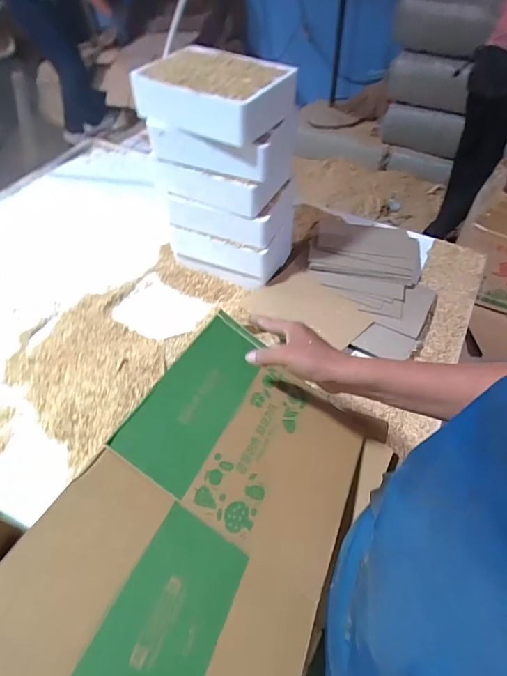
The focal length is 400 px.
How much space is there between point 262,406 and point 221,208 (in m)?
0.444

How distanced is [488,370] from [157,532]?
372mm

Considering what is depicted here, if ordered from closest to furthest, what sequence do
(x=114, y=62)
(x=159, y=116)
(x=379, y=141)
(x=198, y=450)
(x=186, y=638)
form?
(x=186, y=638), (x=159, y=116), (x=198, y=450), (x=114, y=62), (x=379, y=141)

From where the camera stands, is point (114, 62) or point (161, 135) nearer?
point (161, 135)

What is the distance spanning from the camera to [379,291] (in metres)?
0.906

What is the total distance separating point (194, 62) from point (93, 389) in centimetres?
59.5

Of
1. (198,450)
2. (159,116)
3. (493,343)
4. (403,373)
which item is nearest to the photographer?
(403,373)

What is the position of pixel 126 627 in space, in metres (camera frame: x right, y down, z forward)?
(-0.103, 0.233, 0.322)

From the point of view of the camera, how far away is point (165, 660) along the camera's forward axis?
319mm

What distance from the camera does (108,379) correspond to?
29.25 inches

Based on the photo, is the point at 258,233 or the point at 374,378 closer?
the point at 374,378

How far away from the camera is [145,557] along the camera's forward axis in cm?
35.7

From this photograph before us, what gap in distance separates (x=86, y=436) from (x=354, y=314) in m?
0.584

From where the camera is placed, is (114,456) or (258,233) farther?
(258,233)

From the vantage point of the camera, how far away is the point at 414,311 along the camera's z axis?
0.896m

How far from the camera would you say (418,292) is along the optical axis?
945 mm

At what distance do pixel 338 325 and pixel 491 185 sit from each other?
3.758ft

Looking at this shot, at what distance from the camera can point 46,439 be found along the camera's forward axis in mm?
726

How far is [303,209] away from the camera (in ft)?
3.695

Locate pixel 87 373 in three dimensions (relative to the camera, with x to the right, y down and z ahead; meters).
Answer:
(-0.319, 0.068, 0.768)

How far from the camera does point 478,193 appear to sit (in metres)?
1.594

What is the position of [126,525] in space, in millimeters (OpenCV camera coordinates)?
(-116, 172, 366)

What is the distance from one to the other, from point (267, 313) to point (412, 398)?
45.4 cm
